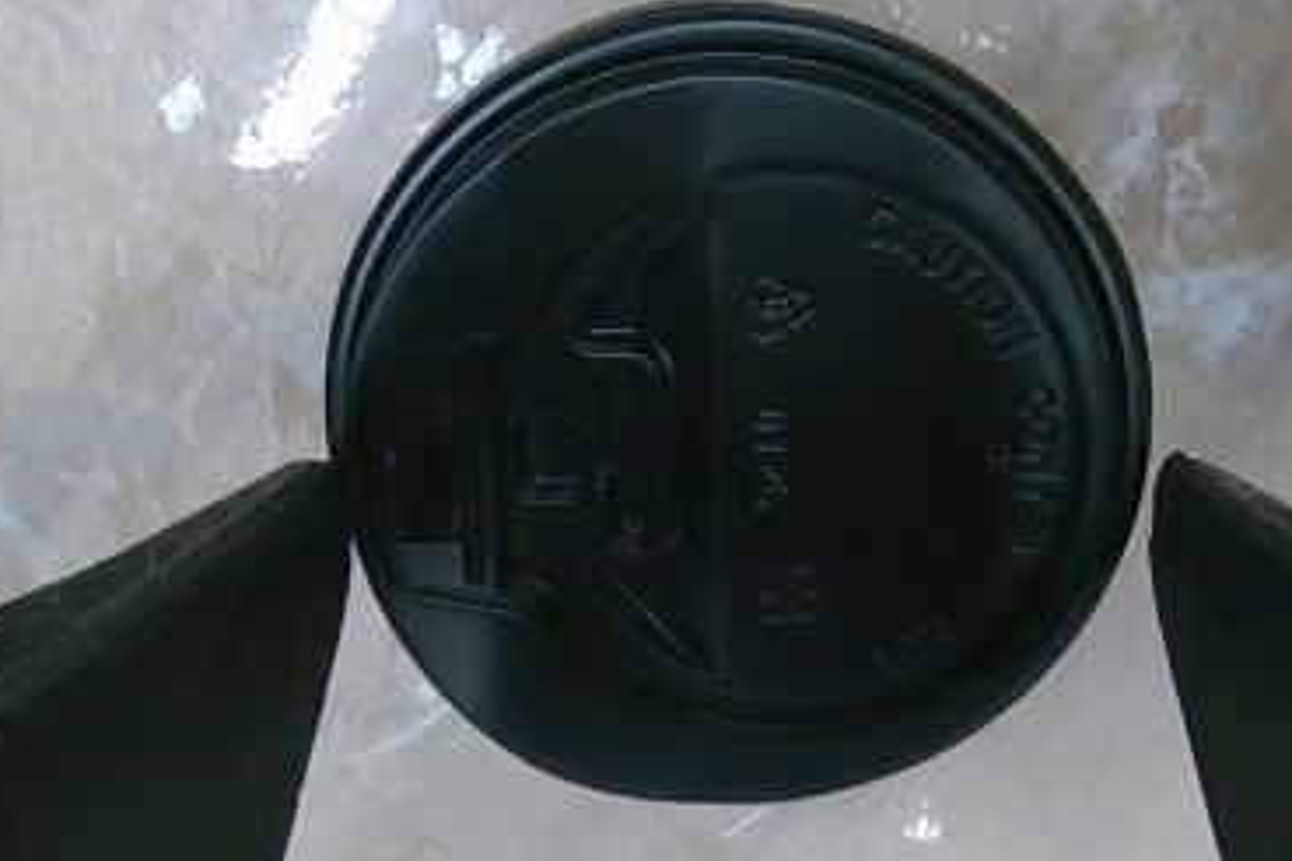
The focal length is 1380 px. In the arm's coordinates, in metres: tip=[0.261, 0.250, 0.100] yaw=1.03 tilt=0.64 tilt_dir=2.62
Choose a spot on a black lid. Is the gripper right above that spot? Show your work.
Black lid: at (744, 390)
Where the gripper would land: (746, 491)
Error right in the picture ≈ 0.000 m
Error up in the picture ≈ 0.014 m
Picture right, in the arm's axes = (cos(yaw), sin(yaw)) = (cos(1.03), sin(1.03)) = (0.515, 0.857)
Picture up, in the arm's axes = (-sin(yaw), cos(yaw)) = (-0.857, 0.515)
Move = error right × picture right + error up × picture up = 0.000 × (0.515, 0.857) + 0.014 × (-0.857, 0.515) = (-0.012, 0.007) m
New position = tip + move = (0.261, 0.250) + (-0.012, 0.007) = (0.249, 0.257) m
Distance to move = √((-0.012)² + 0.007²) = 0.014 m
Lined up (within 0.02 m)? 0.014 < 0.02, so yes
